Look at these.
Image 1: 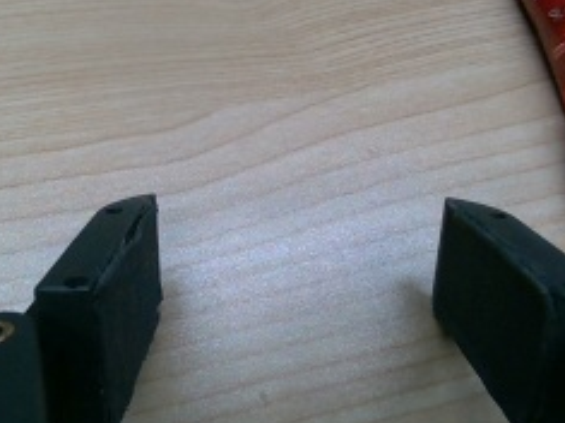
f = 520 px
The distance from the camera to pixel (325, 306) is 0.11 m.
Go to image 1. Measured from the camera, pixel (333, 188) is 0.13 m away.
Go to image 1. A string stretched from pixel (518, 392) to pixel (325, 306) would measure 0.04 m.
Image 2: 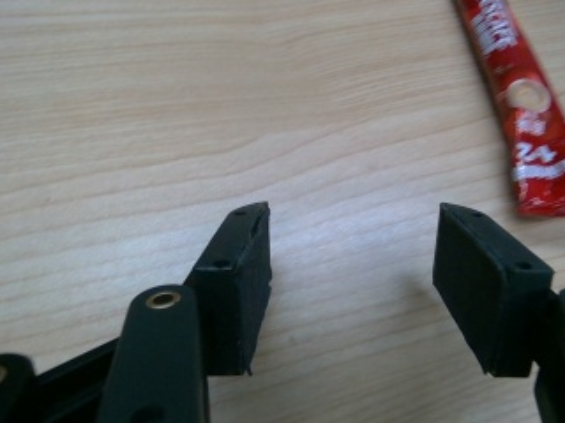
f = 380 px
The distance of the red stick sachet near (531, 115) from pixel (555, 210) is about 0.04 m.
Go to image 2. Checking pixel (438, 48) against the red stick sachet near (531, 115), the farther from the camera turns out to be pixel (438, 48).
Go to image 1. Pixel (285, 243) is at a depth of 0.12 m.
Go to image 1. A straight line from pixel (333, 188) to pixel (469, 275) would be 0.05 m long.
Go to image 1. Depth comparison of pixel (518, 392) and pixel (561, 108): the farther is pixel (561, 108).
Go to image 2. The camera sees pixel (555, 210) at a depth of 0.11 m.
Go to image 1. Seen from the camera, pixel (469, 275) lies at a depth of 0.09 m.
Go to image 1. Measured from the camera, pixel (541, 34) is 0.15 m away.
